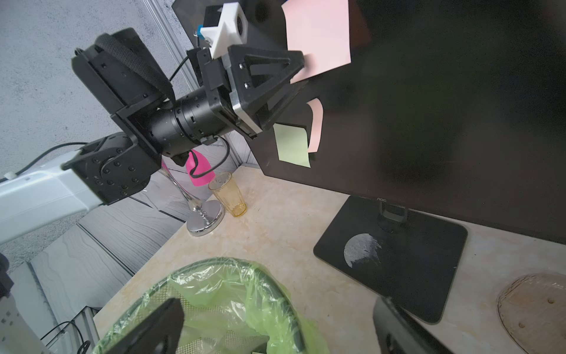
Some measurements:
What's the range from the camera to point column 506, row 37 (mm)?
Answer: 138
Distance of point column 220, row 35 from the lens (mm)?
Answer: 209
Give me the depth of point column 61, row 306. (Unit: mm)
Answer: 582
